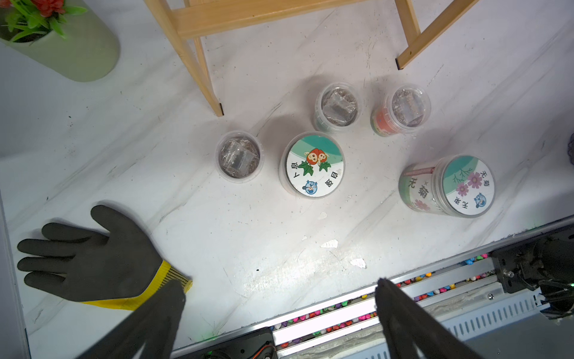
> How far away does the surface at (385, 44) sit from the point where this was shot in metres?
0.375 metres.
> Depth estimate for the flower-lid jar at (450, 187), please. Give it in metres.
0.273 metres.
> How far is the surface at (454, 57) beyond the surface at (206, 328) as seen from the camera in metres?
0.066 metres.
> The black glove at (94, 260) is how far from the camera in metres?
0.289 metres.
> The surface at (90, 241) — depth in metres?
0.296 metres.
> Give me the range from the camera to the surface at (135, 144). Give it in metres.
0.329 metres.
> please estimate depth for the surface at (317, 51)
Give it in metres.
0.363 metres.
